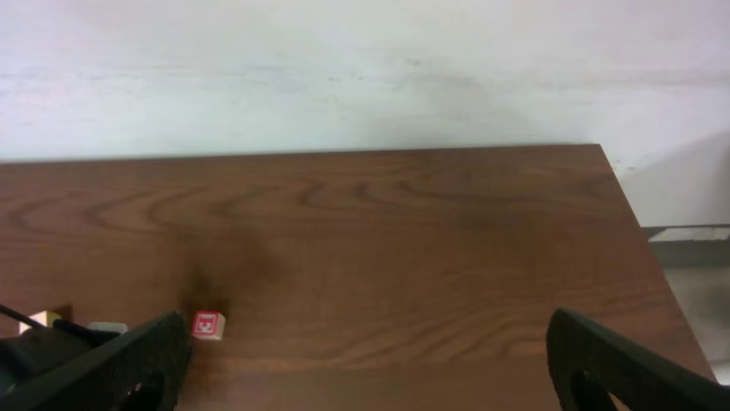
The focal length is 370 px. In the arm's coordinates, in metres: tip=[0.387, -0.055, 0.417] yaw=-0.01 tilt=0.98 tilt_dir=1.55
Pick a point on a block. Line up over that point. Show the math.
Block: at (209, 323)
Spot straight below the gripper: below the picture
Gap right in the picture ~ -0.188 m
Gap up in the picture ~ 0.095 m
Picture right, in the arm's axes = (cos(yaw), sin(yaw)) = (cos(-0.01), sin(-0.01)) = (1.000, -0.010)
Picture up, in the arm's axes = (-sin(yaw), cos(yaw)) = (0.010, 1.000)
Move = gap right * picture right + gap up * picture up = -0.188 * (1.000, -0.010) + 0.095 * (0.010, 1.000) = (-0.187, 0.097) m
Goal = tip + move = (0.387, -0.055) + (-0.187, 0.097) = (0.200, 0.042) m
Length of the move = sqrt((-0.187)**2 + 0.097**2) = 0.211 m
Lined up before the move (within 0.02 m)? 0.211 >= 0.02, so no
